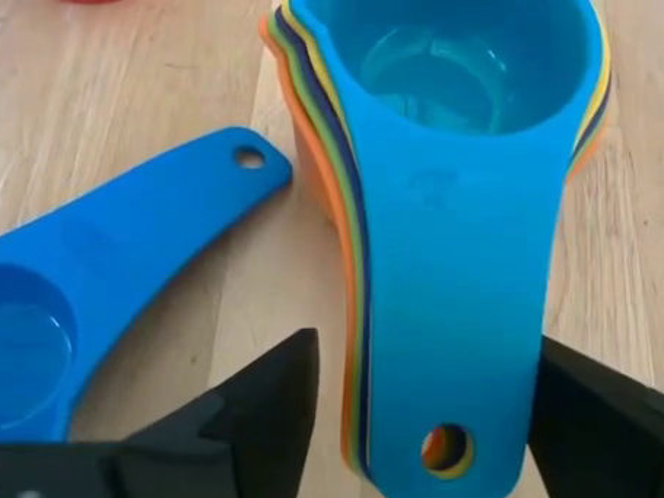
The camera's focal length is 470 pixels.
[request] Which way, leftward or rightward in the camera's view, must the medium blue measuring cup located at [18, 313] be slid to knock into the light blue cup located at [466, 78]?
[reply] rightward
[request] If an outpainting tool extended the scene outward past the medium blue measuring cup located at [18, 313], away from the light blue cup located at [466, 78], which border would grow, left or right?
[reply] left
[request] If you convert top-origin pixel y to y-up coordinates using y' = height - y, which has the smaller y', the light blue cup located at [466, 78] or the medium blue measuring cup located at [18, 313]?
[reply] the medium blue measuring cup
